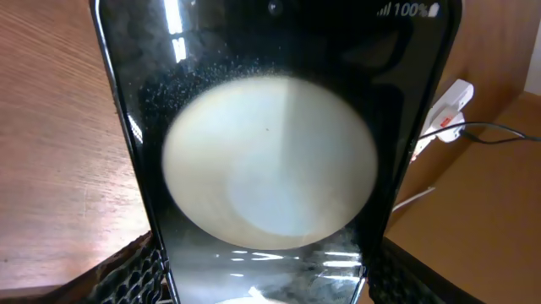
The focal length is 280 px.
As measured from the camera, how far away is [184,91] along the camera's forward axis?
6.5 cm

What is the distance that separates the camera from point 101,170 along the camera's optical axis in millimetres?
233

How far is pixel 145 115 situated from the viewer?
2.63 inches

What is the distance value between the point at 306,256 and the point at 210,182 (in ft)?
0.133

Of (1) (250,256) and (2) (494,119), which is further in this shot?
(2) (494,119)

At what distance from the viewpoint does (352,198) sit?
0.079 m

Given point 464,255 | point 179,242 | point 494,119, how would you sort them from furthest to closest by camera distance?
point 494,119 → point 464,255 → point 179,242

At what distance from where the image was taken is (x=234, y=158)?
7.3 centimetres

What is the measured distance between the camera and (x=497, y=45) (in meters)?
0.505

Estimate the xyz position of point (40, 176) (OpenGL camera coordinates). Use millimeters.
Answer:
(-178, -18, -209)

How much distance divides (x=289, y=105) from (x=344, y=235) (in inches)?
1.79

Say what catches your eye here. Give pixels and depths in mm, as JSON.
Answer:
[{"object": "phone", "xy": [270, 169], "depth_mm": 75}]

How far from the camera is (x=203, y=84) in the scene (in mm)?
64

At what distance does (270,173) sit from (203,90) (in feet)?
0.091

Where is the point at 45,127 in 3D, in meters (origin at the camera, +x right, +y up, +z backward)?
(-0.160, 0.018, -0.192)

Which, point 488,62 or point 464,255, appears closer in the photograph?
point 488,62

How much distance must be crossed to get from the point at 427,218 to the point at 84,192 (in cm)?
85.3

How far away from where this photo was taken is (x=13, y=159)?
0.193m
